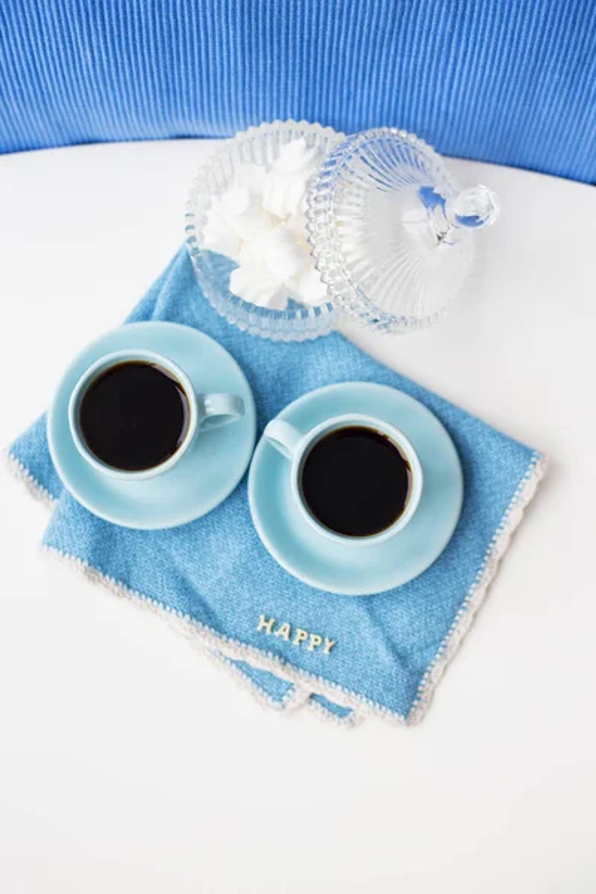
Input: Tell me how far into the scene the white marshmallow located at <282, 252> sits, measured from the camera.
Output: 31.3 inches
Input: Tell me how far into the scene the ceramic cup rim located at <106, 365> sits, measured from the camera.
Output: 31.8 inches
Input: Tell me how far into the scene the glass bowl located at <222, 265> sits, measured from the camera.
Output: 33.4 inches
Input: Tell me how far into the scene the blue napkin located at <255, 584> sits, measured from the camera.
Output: 33.3 inches
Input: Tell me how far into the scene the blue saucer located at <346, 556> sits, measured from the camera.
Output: 32.7 inches
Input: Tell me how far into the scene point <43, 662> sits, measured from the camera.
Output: 34.1 inches
